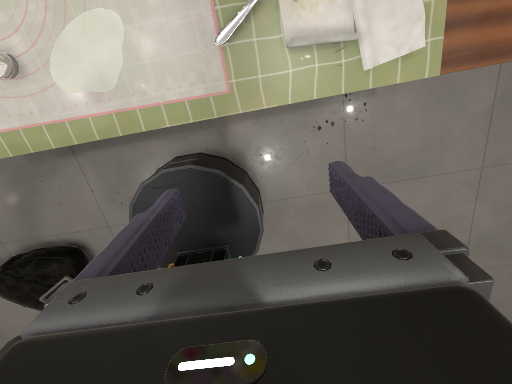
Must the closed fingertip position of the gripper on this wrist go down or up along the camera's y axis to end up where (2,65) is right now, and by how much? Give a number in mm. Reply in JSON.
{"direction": "up", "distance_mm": 186}

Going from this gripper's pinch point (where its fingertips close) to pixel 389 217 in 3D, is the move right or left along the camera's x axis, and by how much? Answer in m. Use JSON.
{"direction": "right", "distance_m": 0.055}

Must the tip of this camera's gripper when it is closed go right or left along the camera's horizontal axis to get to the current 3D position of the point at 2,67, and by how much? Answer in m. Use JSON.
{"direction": "left", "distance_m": 0.374}

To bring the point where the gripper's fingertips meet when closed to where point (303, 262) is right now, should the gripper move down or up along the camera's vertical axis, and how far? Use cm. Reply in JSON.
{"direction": "down", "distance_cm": 2.1}

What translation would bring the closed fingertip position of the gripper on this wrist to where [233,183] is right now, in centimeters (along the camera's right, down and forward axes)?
(-9.0, -3.3, 81.5)

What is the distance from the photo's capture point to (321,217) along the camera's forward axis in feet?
4.392

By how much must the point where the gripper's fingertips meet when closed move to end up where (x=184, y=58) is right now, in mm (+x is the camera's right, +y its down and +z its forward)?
(-109, -205, 197)

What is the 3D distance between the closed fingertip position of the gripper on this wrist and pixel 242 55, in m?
0.286

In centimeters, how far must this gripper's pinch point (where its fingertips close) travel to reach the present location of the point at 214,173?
81.9

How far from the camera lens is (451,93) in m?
1.087

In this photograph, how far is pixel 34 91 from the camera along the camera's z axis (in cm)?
40.5

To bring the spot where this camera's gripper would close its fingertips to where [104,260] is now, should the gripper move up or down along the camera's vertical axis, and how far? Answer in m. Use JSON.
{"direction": "down", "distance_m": 0.031}

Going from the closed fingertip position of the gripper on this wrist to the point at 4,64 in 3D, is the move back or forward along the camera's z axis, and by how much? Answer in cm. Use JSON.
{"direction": "forward", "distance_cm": 18.1}

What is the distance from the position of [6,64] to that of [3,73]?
0.015 metres

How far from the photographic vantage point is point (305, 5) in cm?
35.4

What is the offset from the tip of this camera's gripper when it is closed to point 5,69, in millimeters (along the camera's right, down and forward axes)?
(-372, -181, 184)

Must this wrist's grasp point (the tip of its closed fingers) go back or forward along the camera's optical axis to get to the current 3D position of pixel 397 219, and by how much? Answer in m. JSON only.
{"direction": "back", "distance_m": 0.089}

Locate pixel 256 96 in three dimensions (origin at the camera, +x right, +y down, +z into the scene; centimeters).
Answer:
(0.1, -15.5, 40.3)
